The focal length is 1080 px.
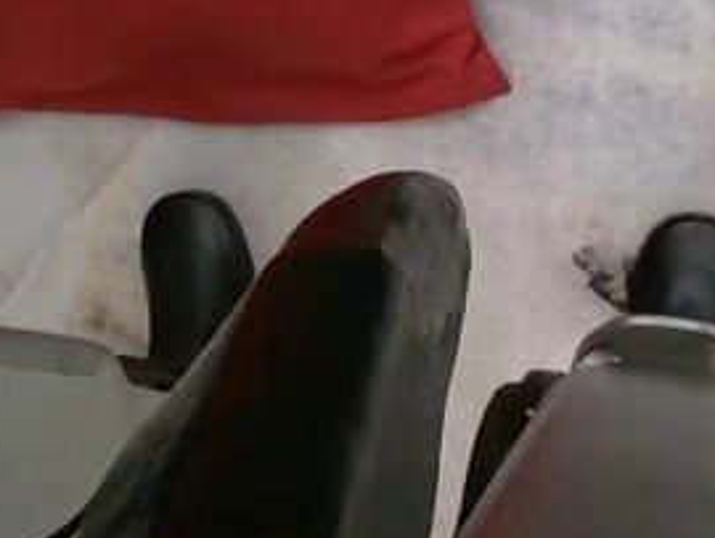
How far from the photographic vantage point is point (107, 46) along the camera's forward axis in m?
0.594

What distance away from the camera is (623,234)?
0.624 meters

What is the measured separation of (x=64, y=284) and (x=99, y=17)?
0.819 feet

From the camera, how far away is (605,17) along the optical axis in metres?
0.605

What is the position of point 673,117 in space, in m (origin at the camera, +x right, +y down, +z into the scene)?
(0.182, -0.087, 0.602)

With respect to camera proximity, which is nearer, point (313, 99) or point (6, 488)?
point (6, 488)

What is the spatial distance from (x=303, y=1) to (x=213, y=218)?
19.2 centimetres

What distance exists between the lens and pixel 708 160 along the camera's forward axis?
0.599 metres

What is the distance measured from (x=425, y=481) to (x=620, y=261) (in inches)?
22.27

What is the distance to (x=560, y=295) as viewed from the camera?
644 millimetres

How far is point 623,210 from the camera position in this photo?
2.039 feet

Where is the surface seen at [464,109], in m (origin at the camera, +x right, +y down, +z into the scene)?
(0.064, -0.096, 0.644)

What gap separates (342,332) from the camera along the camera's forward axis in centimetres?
7.1

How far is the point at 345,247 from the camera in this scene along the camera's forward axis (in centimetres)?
7.9

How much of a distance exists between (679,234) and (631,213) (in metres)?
0.041

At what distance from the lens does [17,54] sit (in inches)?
24.59

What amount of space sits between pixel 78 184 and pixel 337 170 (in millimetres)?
181

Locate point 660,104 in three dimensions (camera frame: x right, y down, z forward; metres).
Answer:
(0.175, -0.095, 0.603)

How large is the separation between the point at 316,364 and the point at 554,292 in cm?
59.0
